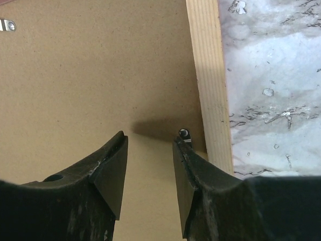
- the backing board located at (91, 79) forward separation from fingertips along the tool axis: 3.6 cm.
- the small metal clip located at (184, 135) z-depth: 15.1 cm.
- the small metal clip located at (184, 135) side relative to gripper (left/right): Right.
